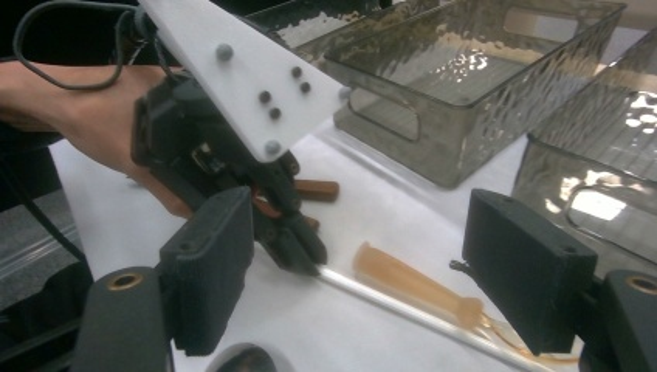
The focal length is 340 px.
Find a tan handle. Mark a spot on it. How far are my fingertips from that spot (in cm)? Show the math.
Where the fingertips would meet: pixel (354, 206), depth ~ 11.2 cm
Tan handle: pixel (385, 273), depth ~ 20.8 cm
Forward = object depth - fingertip depth = 20.8 - 11.2 = 9.6 cm
Right of the fingertips ~ 2.6 cm
Down from the fingertips ~ 4.7 cm
Straight-line distance = sqrt(forward**2 + right**2 + down**2) = sqrt(9.6**2 + 2.6**2 + 4.7**2) = 11.0 cm
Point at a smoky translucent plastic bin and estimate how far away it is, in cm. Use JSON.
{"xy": [464, 73], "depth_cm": 41.4}
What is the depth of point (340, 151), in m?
0.33
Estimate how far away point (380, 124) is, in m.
0.30
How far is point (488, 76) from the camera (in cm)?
40.1
